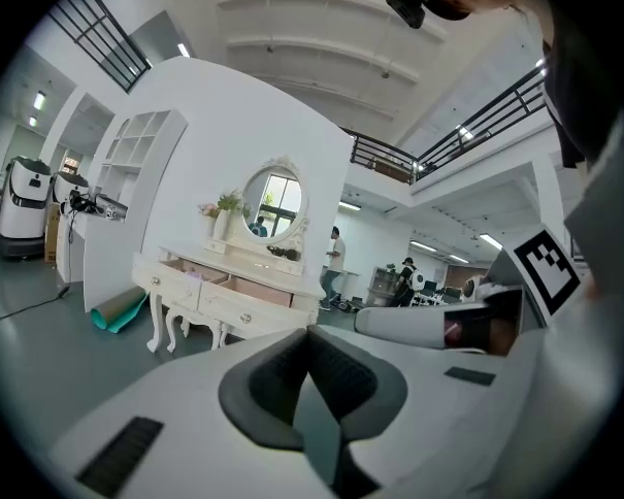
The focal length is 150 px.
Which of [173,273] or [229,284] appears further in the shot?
[229,284]

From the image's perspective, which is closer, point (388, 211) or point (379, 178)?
point (379, 178)

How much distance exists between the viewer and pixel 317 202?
1.15m

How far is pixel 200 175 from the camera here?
1.07 metres

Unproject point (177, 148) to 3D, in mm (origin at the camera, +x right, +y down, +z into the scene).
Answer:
(-1301, -988, 1046)

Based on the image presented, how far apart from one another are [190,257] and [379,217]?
14.295 ft

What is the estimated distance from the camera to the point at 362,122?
3696 mm

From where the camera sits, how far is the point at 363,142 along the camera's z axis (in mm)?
2997

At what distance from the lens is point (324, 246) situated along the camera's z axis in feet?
3.80

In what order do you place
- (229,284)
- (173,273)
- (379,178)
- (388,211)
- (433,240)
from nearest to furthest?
(173,273), (229,284), (379,178), (388,211), (433,240)

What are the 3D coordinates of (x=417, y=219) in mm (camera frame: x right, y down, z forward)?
(2760, -789, 3605)

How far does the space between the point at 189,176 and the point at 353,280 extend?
12.672 ft

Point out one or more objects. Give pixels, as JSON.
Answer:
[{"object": "table", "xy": [236, 288]}]

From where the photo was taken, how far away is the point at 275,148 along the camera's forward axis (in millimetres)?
1114

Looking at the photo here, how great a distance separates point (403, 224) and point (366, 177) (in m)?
2.22

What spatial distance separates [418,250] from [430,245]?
0.44 meters

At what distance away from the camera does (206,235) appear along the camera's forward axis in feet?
3.46

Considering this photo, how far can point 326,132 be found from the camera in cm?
117.4
